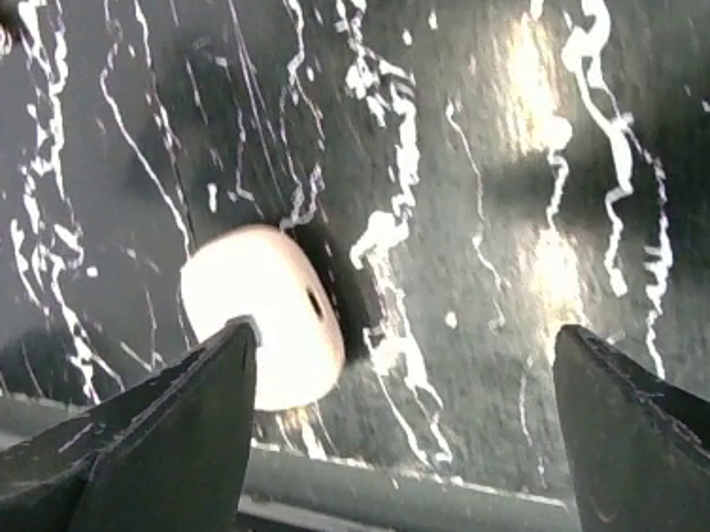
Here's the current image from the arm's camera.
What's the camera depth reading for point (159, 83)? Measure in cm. 23.1
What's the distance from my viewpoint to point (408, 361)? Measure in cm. 21.3
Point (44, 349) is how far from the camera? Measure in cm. 32.5
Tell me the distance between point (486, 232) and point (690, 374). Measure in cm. 5.9
